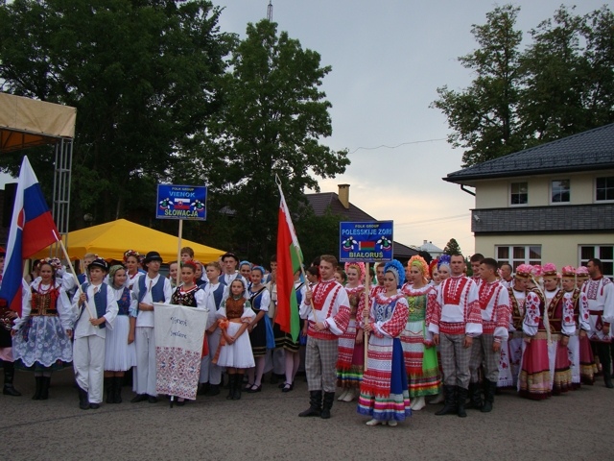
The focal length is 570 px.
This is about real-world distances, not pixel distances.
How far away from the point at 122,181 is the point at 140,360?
15.4 meters

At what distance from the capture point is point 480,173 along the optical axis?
974 inches

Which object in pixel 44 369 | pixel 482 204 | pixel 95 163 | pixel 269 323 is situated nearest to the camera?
pixel 44 369

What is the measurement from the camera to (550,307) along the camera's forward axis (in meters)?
8.79

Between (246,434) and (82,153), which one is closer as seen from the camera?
(246,434)

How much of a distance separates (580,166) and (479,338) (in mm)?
17176

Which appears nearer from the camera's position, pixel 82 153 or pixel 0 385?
pixel 0 385

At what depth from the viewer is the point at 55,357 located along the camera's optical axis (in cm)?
754

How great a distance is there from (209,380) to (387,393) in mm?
3034

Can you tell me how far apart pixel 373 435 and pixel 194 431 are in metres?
1.93

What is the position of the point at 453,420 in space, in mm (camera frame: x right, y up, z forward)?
(1766, -2287, 6938)

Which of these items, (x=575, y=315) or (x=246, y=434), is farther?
(x=575, y=315)

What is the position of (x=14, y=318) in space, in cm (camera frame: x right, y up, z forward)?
(-405, -122, 797)

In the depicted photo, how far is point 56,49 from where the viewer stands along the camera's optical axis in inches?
731

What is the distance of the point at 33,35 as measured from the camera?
19.6 metres

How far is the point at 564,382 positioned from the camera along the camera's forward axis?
8.87 metres

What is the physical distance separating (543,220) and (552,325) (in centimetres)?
1588

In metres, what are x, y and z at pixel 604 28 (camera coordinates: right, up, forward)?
(16.54, 11.21, 31.91)

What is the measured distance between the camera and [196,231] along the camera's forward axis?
2777 cm

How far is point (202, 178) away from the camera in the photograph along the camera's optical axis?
25094 millimetres

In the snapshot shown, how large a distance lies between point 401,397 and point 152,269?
3.74 m

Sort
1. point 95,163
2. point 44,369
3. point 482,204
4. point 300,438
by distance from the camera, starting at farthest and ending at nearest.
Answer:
point 482,204 > point 95,163 > point 44,369 > point 300,438

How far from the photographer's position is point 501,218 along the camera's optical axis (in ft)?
80.2
